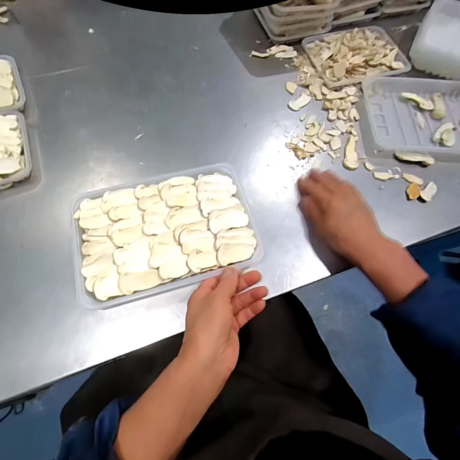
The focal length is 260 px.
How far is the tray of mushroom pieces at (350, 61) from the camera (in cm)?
50.6
